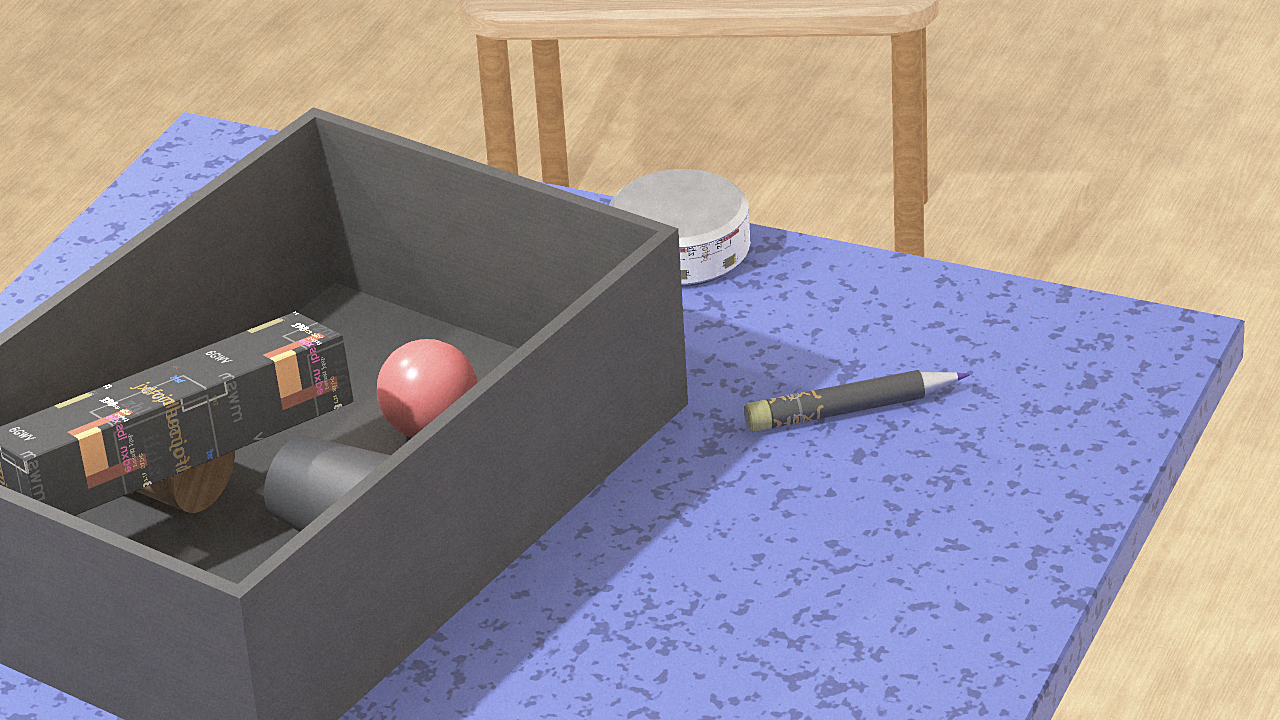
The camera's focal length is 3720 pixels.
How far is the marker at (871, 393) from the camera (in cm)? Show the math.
Physical size ≈ 13.3 cm
Edge pixels: (745, 418), (968, 374)
Size in the image = sqrt((968 - 745)^2 + (418 - 374)^2) = 227 px
Distance from the camera = focal length * physical size / size in the image = 3720 * 13.3 / 227 = 218.0 cm
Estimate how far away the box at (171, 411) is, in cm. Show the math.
Physical size ≈ 6.0 cm
Edge pixels: (154, 367), (193, 466)
Size in the image = sqrt((193 - 154)^2 + (466 - 367)^2) = 106 px
Distance from the camera = focal length * physical size / size in the image = 3720 * 6.0 / 106 = 210.6 cm
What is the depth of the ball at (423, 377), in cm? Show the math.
Physical size ≈ 5.5 cm
Edge pixels: (382, 412), (457, 349)
Size in the image = sqrt((457 - 382)^2 + (412 - 349)^2) = 98 px
Distance from the camera = focal length * physical size / size in the image = 3720 * 5.5 / 98 = 208.8 cm
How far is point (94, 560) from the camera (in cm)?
186.7
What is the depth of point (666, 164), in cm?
401.8
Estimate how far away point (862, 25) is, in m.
3.357
